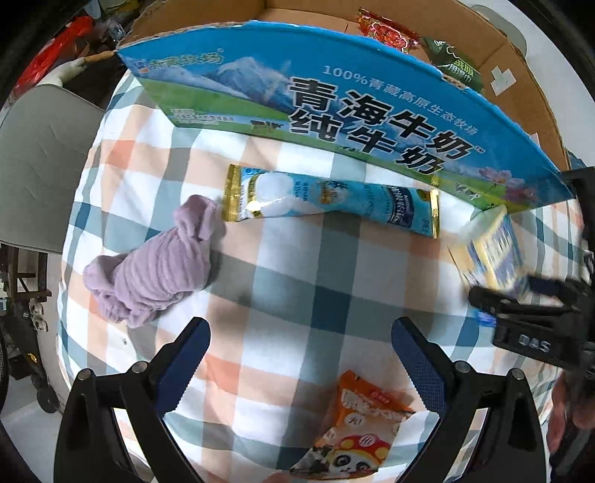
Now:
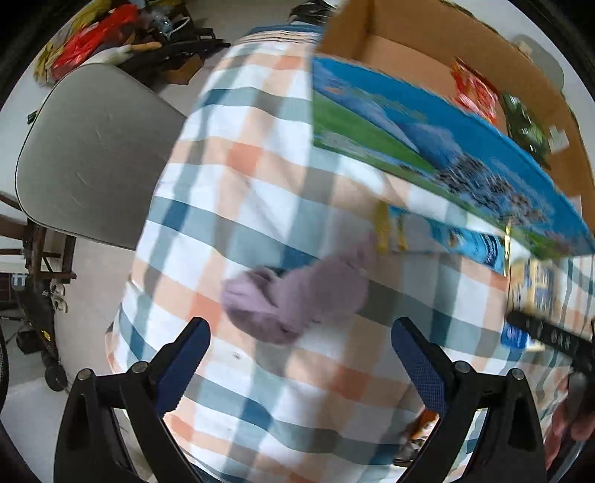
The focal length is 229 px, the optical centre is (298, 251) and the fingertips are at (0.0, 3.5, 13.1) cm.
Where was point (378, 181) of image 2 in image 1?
[238, 146]
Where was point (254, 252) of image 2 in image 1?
[123, 237]
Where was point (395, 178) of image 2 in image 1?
[261, 139]
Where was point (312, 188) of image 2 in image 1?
[172, 168]
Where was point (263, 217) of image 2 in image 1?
[131, 204]
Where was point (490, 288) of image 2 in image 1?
[411, 255]
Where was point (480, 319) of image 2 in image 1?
[399, 297]
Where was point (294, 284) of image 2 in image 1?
[127, 262]
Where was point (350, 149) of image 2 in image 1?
[202, 120]
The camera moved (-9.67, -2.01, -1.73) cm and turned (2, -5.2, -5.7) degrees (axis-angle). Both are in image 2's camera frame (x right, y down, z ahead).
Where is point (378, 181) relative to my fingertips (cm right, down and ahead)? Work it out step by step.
Match in image 1: (238, 146)
Lens distortion: too large to triangulate
Estimated depth ~ 18.8 cm
Right of the camera ~ 7.0 cm
Down from the camera ~ -6.2 cm
Offset = (right, down, depth) - fingertips = (7.0, -6.2, 18.8) - (0.0, 3.5, 13.1) = (7.0, -9.7, 5.7) cm
Between the fingers? no
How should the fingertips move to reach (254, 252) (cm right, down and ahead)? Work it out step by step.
Match in image 1: (123, 237)
Lens distortion: too large to triangulate
Estimated depth ~ 18.6 cm
Right of the camera = (x - centre x) * depth / focal length = (254 - 298) * 18.6 / 229 = -3.6 cm
Down from the camera = (y - centre y) * depth / focal length = (252 - 251) * 18.6 / 229 = 0.1 cm
Offset = (right, down, depth) - fingertips = (-3.6, 0.1, 18.6) - (0.0, 3.5, 13.1) = (-3.6, -3.4, 5.5) cm
Between the fingers? no
